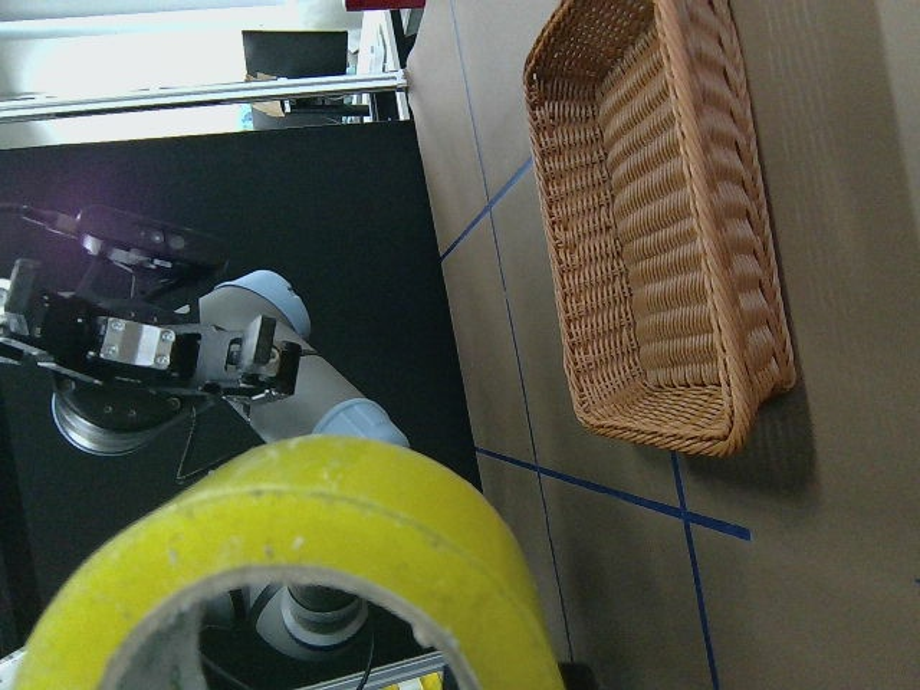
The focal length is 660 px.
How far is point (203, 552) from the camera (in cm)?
10.2
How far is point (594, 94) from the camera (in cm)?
59.9
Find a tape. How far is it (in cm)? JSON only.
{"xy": [365, 518], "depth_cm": 10.5}
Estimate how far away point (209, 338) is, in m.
0.383
